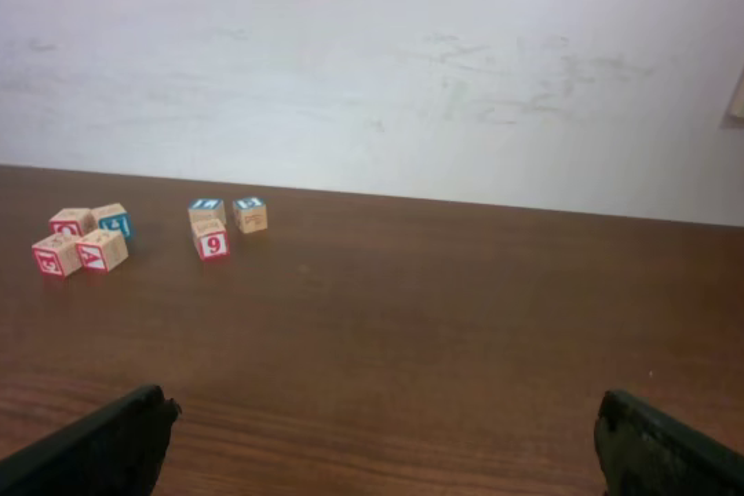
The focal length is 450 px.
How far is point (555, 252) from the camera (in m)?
0.508
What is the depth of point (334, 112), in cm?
58.1
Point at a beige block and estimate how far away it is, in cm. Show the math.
Location: (101, 247)
Edge pixels: (96, 230), (109, 270)
Size in pixels = √((109 − 96)² + (270 − 230)²) = 42 px
True size ≈ 4.3 cm
Depth = focal length × true size ÷ size in pixels = 450 × 4.3 ÷ 42 = 46.1 cm
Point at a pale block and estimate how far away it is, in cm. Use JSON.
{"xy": [73, 222], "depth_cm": 46.6}
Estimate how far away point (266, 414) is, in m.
0.297
